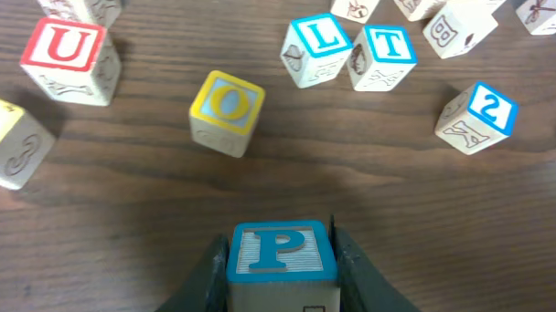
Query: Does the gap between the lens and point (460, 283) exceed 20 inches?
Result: nope
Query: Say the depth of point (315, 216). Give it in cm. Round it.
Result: 16 centimetres
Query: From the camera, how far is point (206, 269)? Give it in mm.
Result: 70 millimetres
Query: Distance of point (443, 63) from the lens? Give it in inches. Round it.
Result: 9 inches
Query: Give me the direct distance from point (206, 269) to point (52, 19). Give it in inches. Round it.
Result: 6 inches
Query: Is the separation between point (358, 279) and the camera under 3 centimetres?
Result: nope
